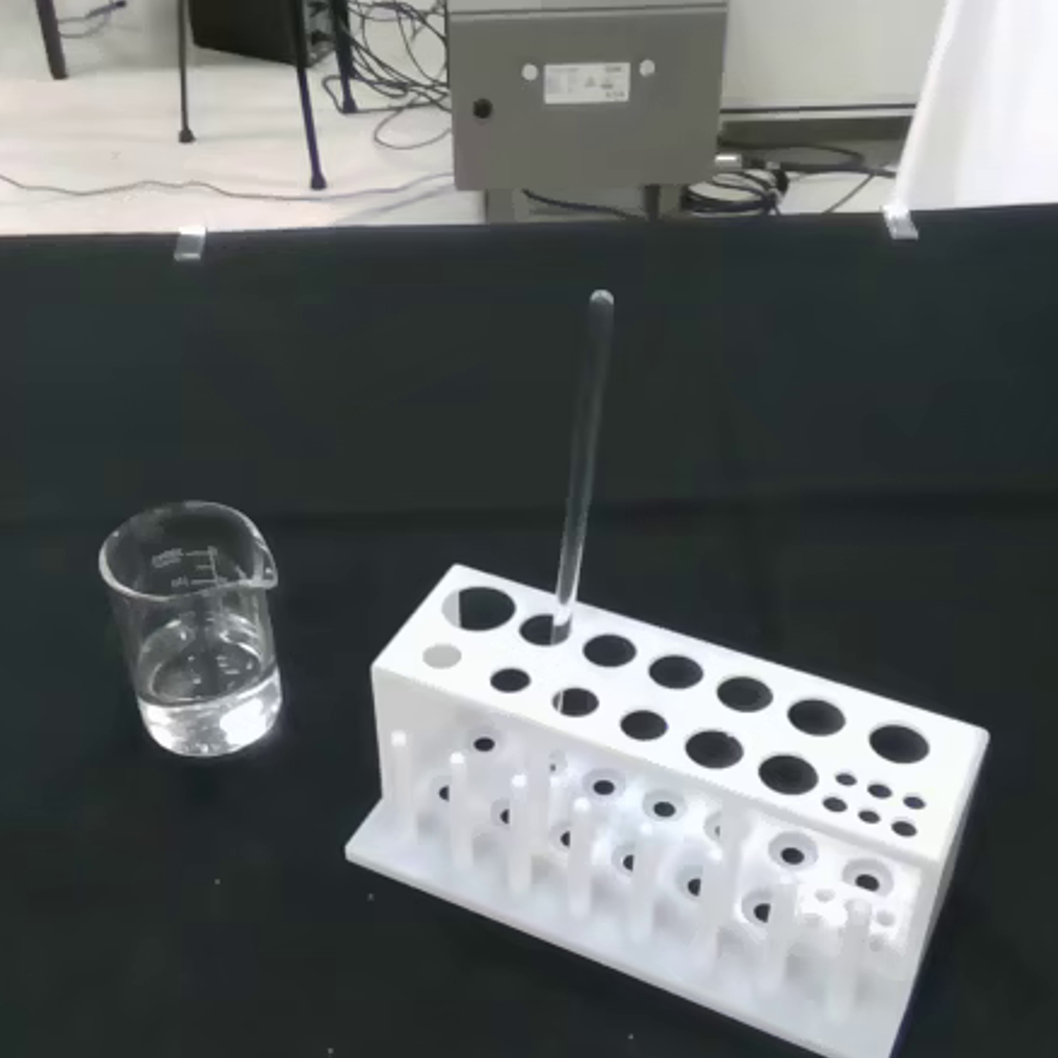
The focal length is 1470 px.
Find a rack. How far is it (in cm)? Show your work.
Pixel: (684, 820)
Edges: (376, 724), (939, 905)
Size in pixels = sqrt((939 - 376)^2 + (905 - 724)^2) = 591 px
Physical size ≈ 23.0 cm
Distance = focal length * physical size / size in pixels = 1470 * 23.0 / 591 = 57.2 cm
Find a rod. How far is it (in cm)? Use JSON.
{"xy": [580, 457], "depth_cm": 53.5}
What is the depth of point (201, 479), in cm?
82.9
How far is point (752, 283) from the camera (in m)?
0.986
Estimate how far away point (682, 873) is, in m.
0.577
